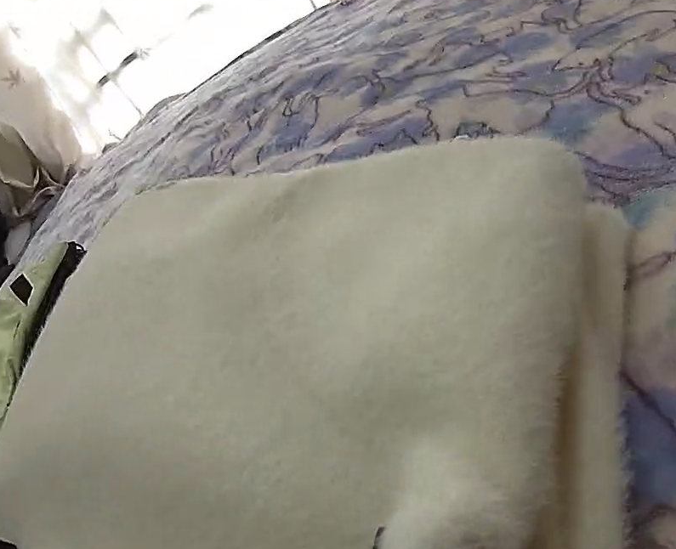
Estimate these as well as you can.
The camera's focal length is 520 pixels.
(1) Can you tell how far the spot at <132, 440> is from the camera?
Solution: About 6.6 inches from the camera.
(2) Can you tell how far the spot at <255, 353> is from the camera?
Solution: About 6.9 inches from the camera.
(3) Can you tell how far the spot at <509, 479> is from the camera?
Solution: About 3.9 inches from the camera.
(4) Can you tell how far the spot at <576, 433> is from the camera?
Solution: About 4.8 inches from the camera.
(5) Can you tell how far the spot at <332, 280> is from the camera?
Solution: About 7.4 inches from the camera.
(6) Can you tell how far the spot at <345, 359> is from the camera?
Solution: About 6.0 inches from the camera.
